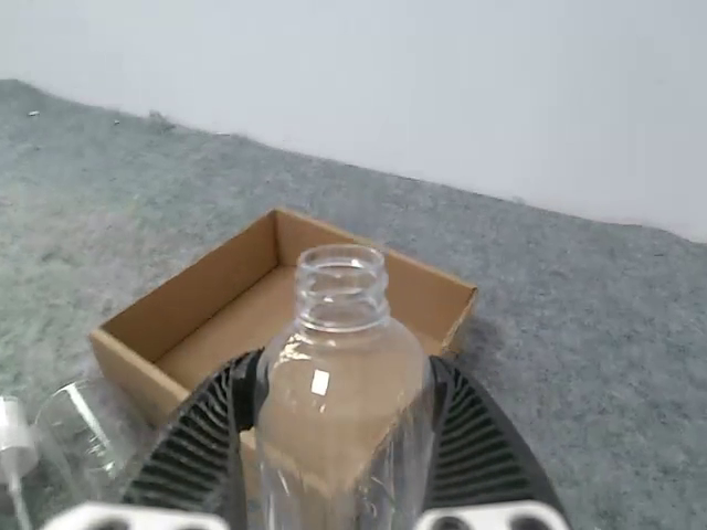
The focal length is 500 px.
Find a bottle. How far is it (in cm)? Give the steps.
Pixel: (345, 396)
Edge pixels: (257, 387), (432, 387)
Size in pixels = 432 − 257 = 175 px
Actual size ≈ 4.0 cm
Depth = focal length × actual size ÷ size in pixels = 500 × 4.0 ÷ 175 = 11.4 cm
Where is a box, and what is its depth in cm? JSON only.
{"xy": [219, 309], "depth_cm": 36.6}
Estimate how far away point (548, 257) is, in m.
0.416
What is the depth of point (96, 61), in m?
0.610
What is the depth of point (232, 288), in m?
0.370
